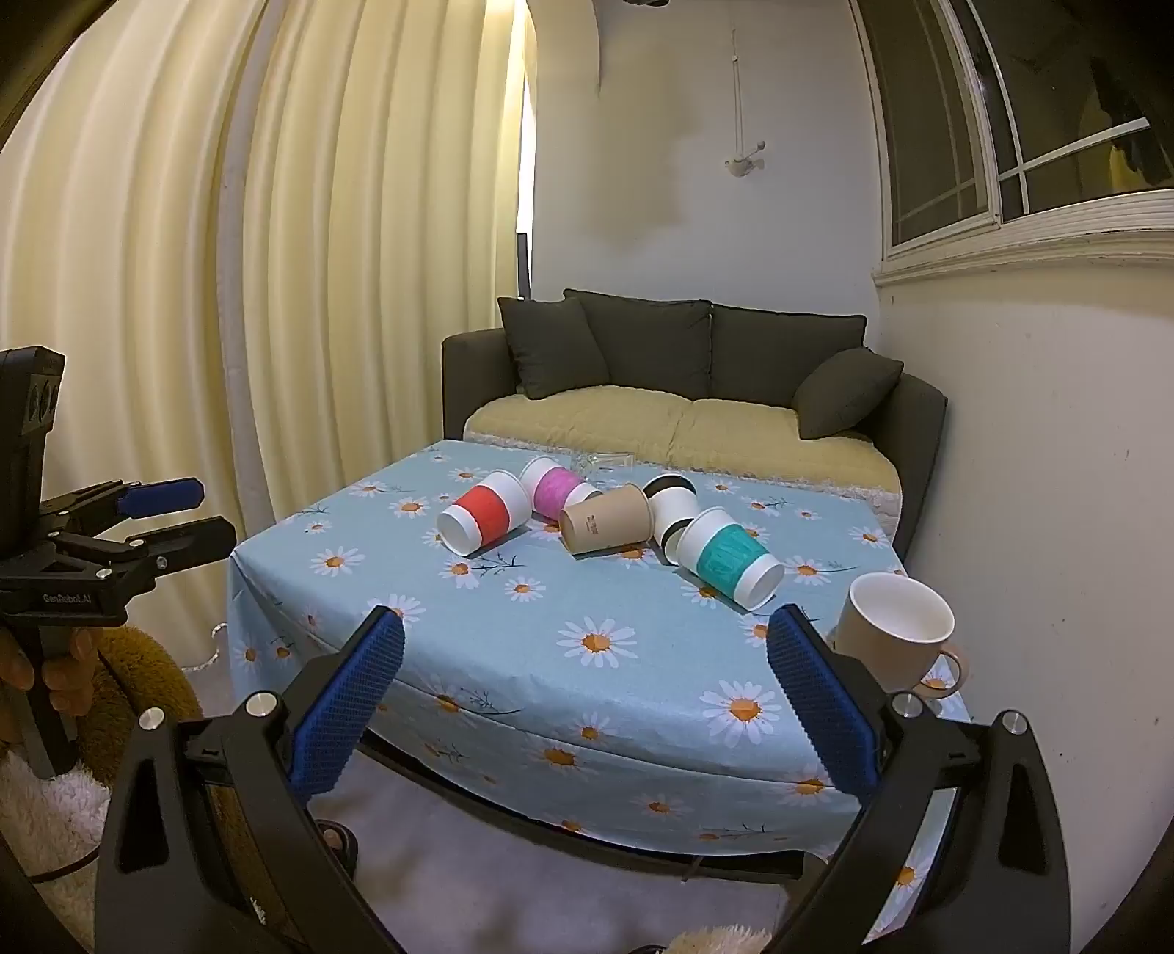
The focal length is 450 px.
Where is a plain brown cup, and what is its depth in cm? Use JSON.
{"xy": [607, 519], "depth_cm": 47.2}
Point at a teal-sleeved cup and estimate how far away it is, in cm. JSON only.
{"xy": [731, 558], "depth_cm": 39.2}
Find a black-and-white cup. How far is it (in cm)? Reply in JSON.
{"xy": [672, 507], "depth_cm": 47.7}
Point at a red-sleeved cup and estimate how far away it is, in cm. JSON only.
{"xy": [485, 518], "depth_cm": 47.0}
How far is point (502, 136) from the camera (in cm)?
144.9
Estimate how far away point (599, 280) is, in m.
1.65
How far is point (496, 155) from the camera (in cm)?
144.3
